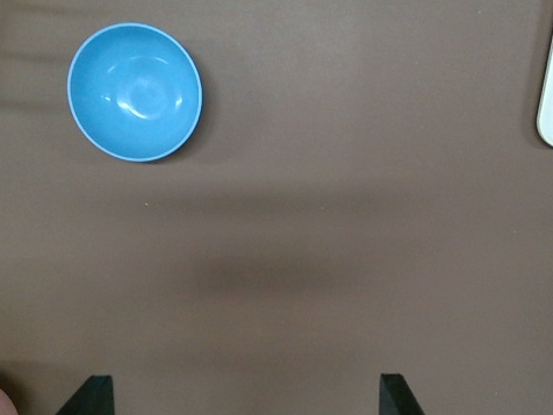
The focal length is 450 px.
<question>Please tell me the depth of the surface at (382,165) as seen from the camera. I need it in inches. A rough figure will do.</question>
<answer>It's 20 inches away.</answer>
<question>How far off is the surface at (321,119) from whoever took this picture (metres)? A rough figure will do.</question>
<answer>Roughly 0.50 metres from the viewpoint.</answer>
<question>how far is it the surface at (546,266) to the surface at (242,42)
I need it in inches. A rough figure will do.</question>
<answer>It's about 18 inches.</answer>
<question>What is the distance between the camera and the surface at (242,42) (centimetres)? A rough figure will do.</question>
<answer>Its depth is about 49 centimetres.</answer>
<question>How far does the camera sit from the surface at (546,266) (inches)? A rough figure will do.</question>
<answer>It's roughly 22 inches from the lens.</answer>
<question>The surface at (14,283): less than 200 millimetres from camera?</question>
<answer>No</answer>
